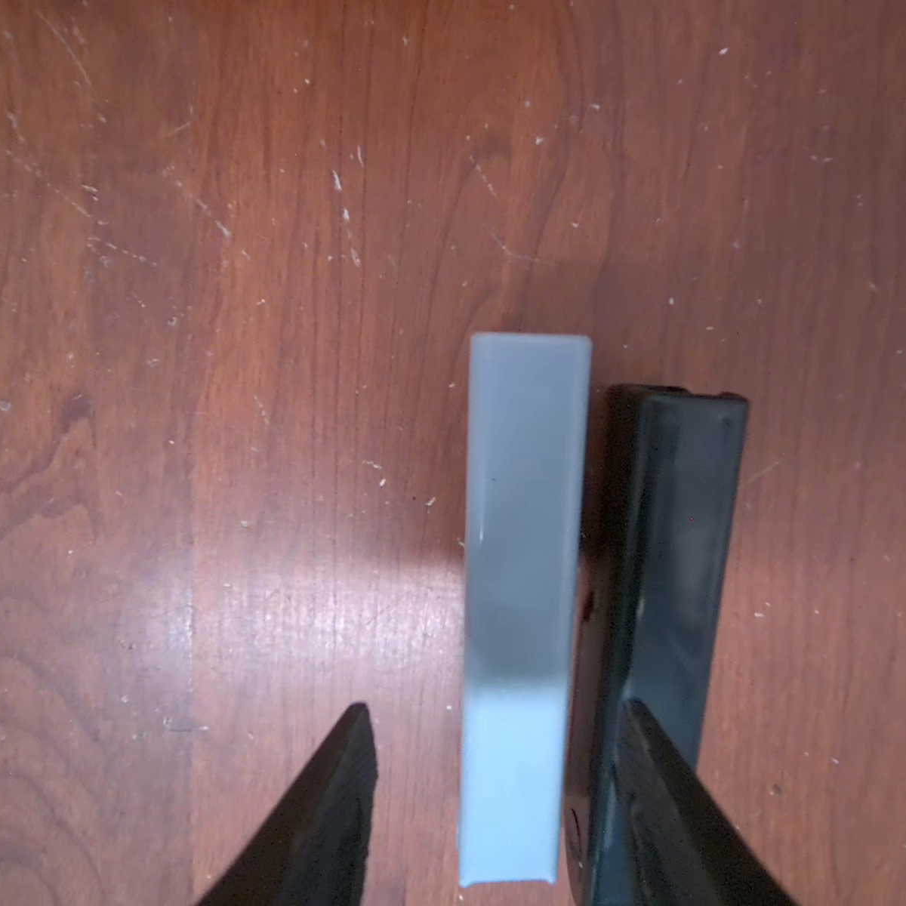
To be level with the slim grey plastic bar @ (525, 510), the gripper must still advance 3.4 centimeters.
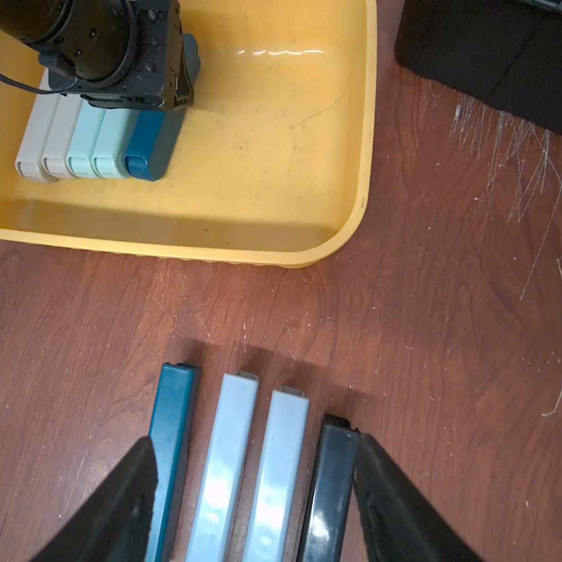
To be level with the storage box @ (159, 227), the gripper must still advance 22.8 centimeters.
